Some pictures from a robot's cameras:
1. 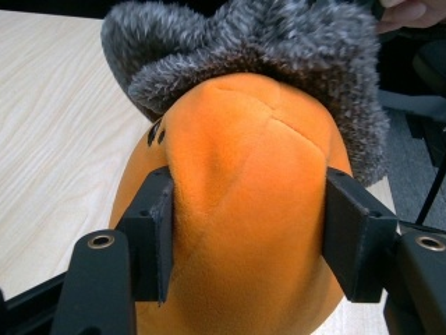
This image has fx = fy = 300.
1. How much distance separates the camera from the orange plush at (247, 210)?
7.9 cm
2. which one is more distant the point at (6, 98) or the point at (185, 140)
the point at (6, 98)
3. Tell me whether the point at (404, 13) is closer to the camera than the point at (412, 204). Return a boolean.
true
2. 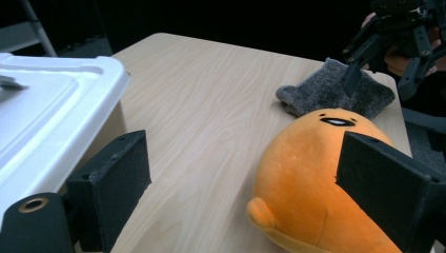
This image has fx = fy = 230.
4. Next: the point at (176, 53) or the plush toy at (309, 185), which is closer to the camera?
the plush toy at (309, 185)
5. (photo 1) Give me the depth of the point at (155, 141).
10.0 cm
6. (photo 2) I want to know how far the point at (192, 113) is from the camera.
37.2 cm
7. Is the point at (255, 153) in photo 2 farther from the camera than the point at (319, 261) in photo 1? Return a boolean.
true
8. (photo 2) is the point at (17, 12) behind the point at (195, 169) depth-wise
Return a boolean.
true
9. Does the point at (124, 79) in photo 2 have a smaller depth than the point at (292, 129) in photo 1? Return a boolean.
false
